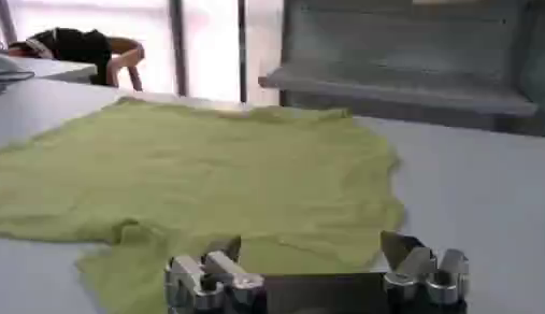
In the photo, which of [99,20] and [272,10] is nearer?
[272,10]

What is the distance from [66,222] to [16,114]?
41.7 centimetres

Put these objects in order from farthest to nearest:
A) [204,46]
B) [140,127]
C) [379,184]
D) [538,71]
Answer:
[204,46], [538,71], [140,127], [379,184]

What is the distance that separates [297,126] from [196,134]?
0.545 ft

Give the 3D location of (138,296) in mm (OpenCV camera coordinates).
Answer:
(-92, 96, 250)

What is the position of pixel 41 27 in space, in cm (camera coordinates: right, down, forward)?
(-141.8, -79.6, 234.1)

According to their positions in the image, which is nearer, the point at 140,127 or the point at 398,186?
the point at 398,186

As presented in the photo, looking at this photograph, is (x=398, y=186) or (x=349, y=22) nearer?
(x=398, y=186)

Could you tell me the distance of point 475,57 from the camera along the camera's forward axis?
1.341 meters

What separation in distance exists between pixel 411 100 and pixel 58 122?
956mm

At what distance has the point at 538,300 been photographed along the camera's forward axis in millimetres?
245

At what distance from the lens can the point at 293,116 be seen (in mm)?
633

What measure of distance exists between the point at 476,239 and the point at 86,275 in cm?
33.3

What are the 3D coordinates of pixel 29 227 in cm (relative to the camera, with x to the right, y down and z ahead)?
(-21.6, 6.3, 33.5)

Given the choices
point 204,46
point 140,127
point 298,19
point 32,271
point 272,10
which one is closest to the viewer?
point 32,271

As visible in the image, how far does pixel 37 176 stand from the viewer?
0.431 meters

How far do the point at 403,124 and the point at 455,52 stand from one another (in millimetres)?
945

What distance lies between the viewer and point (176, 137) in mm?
550

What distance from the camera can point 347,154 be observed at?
0.495 m

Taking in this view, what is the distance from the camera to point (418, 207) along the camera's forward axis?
0.369 meters

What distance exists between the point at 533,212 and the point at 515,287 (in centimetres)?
14.1

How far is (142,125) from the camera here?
60.1 cm

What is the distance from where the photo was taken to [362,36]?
1454mm
